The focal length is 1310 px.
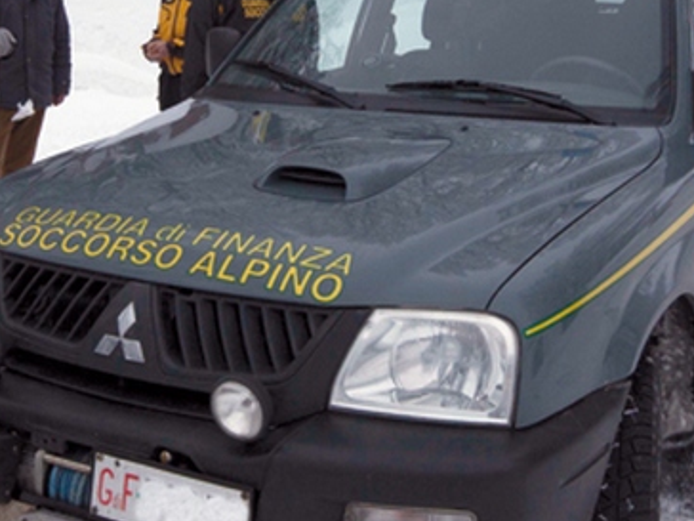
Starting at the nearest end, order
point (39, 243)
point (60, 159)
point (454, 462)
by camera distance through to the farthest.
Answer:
point (454, 462) → point (39, 243) → point (60, 159)

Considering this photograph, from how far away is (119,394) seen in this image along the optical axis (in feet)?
9.11

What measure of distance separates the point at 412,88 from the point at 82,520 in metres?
1.61

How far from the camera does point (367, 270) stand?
2.63 metres

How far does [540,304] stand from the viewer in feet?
8.50

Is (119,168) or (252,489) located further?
(119,168)

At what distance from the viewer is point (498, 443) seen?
250cm

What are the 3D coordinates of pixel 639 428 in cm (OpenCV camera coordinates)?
(65, 37, 289)

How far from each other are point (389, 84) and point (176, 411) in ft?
4.78

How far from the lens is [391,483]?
2470 millimetres

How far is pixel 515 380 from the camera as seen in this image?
2.53 meters

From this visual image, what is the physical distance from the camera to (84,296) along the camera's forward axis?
286cm

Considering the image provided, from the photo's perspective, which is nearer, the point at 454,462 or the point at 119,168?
the point at 454,462

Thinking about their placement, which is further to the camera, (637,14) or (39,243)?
(637,14)

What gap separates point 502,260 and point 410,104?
111cm

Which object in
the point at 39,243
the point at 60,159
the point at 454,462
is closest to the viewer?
the point at 454,462

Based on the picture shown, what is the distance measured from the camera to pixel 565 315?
8.64ft

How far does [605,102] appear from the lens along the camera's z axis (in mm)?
3601

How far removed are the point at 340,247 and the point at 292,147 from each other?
0.73m

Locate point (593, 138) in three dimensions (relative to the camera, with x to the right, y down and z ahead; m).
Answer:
(0.64, -0.32, 3.40)

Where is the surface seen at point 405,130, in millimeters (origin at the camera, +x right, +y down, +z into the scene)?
(156, -347, 3487)

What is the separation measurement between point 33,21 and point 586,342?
4496 mm

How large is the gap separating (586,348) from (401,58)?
4.89ft
